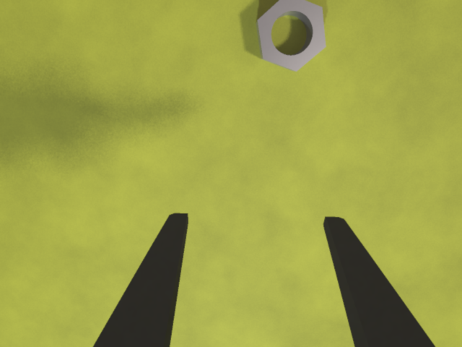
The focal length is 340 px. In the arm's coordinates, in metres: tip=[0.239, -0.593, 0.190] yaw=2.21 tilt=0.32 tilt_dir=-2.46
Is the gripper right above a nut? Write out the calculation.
Nut: at (310, 24)
Where the gripper would land: (247, 144)
Gap right in the picture ≈ 0.035 m
Gap up in the picture ≈ 0.079 m
Picture right, in the arm's axes = (cos(yaw), sin(yaw)) = (cos(2.21), sin(2.21)) = (-0.597, 0.803)
Picture up, in the arm's axes = (-sin(yaw), cos(yaw)) = (-0.803, -0.597)
Move = gap right × picture right + gap up × picture up = 0.035 × (-0.597, 0.803) + 0.079 × (-0.803, -0.597) = (-0.084, -0.019) m
New position = tip + move = (0.239, -0.593) + (-0.084, -0.019) = (0.155, -0.612) m
Distance to move = √((-0.084)² + (-0.019)²) = 0.086 m
Lined up (within 0.02 m)? 0.086 ≥ 0.02, so no
